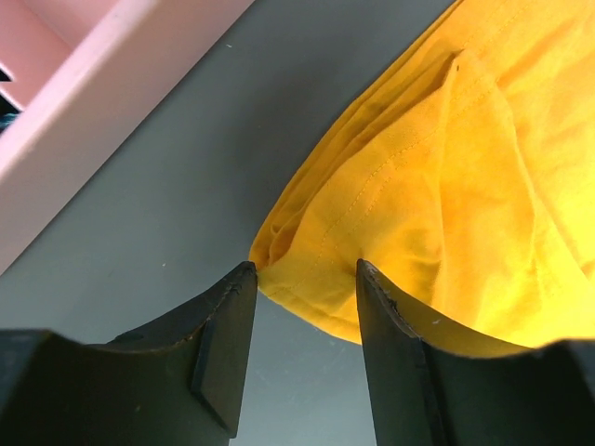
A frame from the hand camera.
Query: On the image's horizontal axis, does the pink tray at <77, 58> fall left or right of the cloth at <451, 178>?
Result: Left.
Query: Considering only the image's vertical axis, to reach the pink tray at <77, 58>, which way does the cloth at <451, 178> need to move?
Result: Up.
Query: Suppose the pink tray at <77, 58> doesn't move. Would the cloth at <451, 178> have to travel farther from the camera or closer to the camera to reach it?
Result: Closer.
